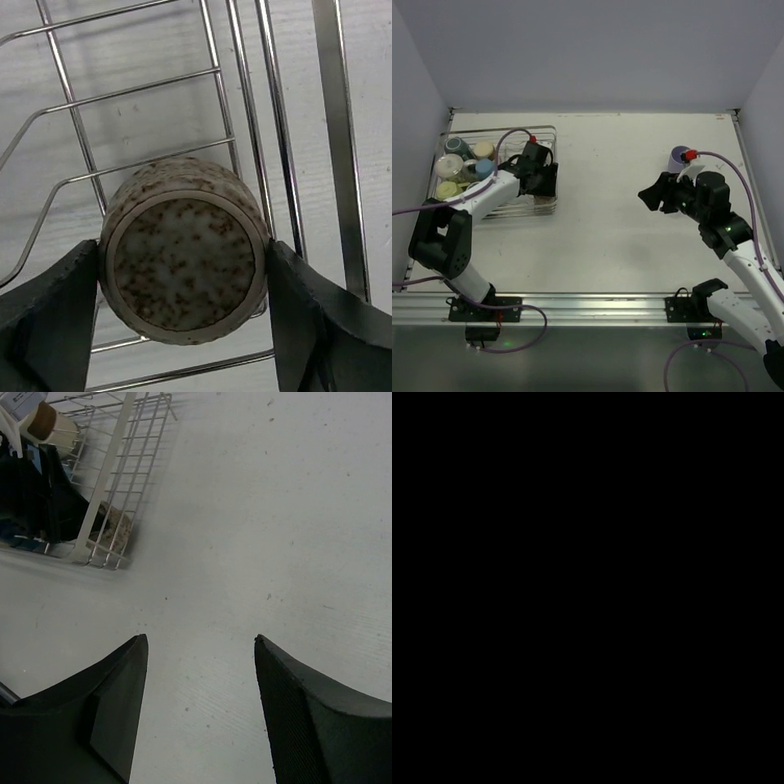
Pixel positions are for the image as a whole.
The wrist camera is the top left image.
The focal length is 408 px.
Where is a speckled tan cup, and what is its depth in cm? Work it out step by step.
Position in the image: (183, 256)
Endpoints: (184, 156), (184, 344)
Size in the image = 344 - 156 = 188 px
Physical size ≈ 6.6 cm
Distance from the camera = focal length * physical size / size in the image = 408 * 6.6 / 188 = 14.3 cm
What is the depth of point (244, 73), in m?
0.190
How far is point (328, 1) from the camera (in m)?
0.183
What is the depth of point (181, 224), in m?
0.129
